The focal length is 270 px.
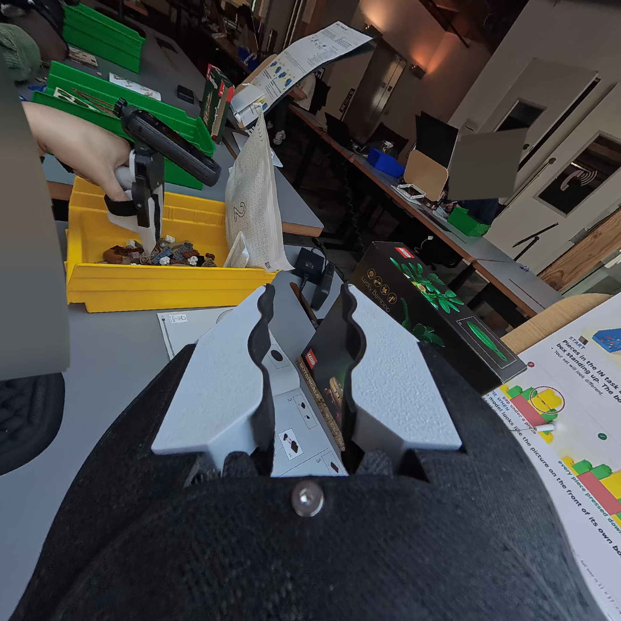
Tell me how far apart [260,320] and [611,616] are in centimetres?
42.4

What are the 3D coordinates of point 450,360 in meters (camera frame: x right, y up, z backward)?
(0.132, -0.047, -0.256)

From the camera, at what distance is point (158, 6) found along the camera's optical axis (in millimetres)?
4889

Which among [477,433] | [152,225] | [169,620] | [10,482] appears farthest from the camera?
[152,225]

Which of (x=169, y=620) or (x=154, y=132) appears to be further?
(x=154, y=132)

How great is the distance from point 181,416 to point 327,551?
0.045 m

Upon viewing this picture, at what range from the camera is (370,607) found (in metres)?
0.039

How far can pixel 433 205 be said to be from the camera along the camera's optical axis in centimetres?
194.0

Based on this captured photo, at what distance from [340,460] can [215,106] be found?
104.2cm

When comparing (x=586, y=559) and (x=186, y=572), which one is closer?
(x=186, y=572)

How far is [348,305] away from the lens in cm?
12.0

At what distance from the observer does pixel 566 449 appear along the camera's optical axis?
0.952ft

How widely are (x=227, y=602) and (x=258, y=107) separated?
1.063 metres

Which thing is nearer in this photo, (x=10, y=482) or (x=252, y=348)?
(x=252, y=348)

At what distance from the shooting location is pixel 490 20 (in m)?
4.808

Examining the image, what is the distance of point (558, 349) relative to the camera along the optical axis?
1.018 feet

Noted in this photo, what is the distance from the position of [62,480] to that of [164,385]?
0.307 metres

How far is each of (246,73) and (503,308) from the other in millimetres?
4082

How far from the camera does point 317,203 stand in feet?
10.557

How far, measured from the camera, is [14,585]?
215mm

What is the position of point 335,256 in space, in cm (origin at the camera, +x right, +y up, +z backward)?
(23.1, 51.2, -253.1)

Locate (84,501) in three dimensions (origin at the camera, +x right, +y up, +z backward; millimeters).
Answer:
(-45, -37, -54)

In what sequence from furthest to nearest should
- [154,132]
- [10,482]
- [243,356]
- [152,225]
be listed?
[152,225], [154,132], [10,482], [243,356]
